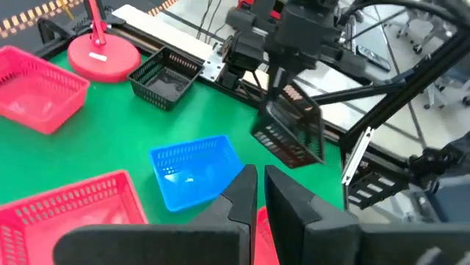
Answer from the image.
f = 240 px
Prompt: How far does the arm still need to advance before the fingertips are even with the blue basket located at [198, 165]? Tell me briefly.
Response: The blue basket located at [198, 165]: 32.5cm.

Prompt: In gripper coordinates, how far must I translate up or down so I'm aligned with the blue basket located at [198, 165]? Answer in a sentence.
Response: Go 16.2cm down.

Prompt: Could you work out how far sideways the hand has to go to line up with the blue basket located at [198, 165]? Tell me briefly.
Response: Maybe 8.7cm to the left.

